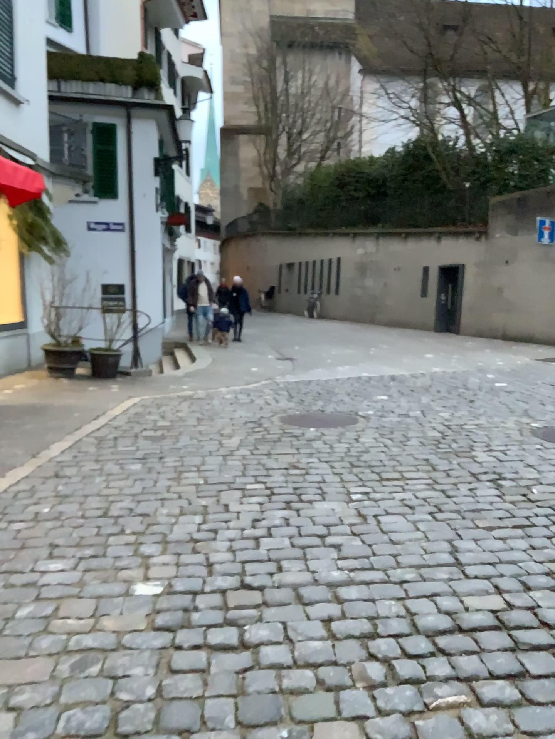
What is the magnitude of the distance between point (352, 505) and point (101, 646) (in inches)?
68.5

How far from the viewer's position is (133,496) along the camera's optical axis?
12.1 ft

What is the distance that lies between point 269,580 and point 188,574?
36 centimetres

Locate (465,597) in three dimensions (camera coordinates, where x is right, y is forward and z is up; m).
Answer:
(0.76, 2.50, -0.96)

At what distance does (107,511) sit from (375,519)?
1.49 meters

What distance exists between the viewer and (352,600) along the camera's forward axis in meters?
2.49

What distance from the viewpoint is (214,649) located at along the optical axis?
2170 millimetres

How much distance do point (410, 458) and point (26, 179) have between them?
10.2ft

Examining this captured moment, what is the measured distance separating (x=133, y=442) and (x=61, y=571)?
2213 millimetres

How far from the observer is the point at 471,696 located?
6.34 ft

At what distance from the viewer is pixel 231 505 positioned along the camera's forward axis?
11.7ft

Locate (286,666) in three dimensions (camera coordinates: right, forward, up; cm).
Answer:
(3, 207, -102)

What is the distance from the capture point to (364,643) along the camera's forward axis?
2.20 m

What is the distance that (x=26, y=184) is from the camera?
3.47 meters

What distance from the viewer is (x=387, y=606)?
2439 millimetres

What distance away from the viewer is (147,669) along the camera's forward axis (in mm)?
2062

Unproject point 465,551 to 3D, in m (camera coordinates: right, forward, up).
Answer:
(0.89, 2.92, -0.90)
